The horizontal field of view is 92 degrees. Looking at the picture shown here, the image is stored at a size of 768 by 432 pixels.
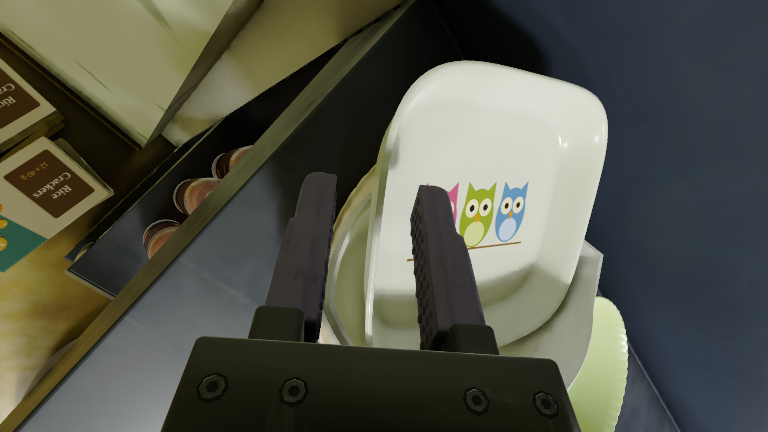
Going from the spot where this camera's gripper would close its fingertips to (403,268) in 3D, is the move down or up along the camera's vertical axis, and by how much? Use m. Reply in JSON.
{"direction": "down", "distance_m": 0.031}

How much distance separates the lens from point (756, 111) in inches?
7.23

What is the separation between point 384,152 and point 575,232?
0.505 ft

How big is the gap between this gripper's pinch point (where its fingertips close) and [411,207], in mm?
37

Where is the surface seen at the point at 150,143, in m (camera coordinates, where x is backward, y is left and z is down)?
(-1.162, 0.734, -0.228)

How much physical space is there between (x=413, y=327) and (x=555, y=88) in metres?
0.13

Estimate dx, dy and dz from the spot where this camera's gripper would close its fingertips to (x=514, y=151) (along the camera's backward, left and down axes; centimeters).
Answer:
(-6.4, -7.1, -2.7)

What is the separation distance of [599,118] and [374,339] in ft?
0.54

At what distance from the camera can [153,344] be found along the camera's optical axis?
161mm

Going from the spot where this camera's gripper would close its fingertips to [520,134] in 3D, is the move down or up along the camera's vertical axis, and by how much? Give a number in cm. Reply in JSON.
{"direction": "up", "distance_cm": 3.6}

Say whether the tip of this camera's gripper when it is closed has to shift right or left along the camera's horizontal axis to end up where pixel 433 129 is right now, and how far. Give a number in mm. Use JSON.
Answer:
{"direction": "right", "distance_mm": 24}

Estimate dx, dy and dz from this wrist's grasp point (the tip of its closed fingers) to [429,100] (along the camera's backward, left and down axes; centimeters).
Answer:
(-2.1, -2.2, -4.1)

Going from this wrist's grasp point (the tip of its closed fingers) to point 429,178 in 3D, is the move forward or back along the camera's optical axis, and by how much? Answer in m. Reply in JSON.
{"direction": "forward", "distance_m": 0.035}

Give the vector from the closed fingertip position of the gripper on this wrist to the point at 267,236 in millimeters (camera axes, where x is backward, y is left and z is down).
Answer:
(-57, 56, 17)

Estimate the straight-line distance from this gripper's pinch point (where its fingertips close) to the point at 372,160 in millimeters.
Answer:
94

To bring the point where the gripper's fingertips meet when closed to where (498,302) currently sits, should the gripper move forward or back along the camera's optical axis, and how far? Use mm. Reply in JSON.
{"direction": "forward", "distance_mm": 93}

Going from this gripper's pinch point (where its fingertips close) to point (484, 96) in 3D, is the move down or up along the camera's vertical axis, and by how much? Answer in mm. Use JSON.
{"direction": "up", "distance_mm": 46}

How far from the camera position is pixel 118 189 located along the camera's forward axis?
3.685 ft

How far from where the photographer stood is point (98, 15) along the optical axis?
14.80 inches

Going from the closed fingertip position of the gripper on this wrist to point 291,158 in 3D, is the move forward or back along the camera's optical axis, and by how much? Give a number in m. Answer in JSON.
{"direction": "forward", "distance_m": 0.061}
